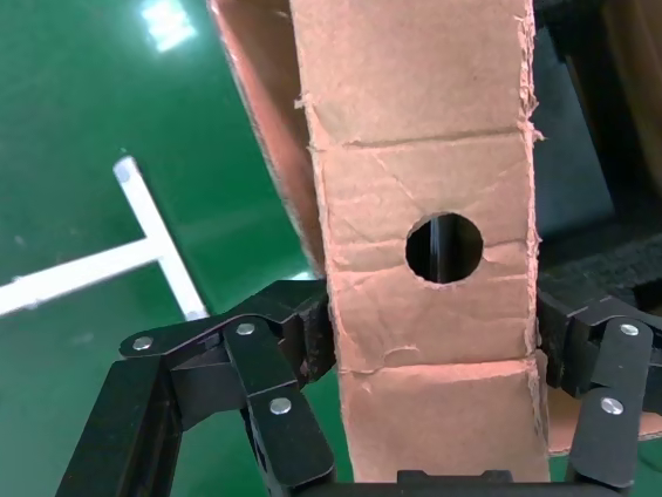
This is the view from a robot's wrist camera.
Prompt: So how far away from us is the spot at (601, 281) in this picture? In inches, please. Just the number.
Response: 17.2

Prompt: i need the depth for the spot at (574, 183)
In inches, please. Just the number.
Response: 20.4

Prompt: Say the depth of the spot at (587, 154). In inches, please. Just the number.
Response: 19.9

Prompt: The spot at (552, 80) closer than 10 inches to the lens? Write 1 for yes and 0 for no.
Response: 0

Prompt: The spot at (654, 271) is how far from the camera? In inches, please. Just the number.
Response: 16.7

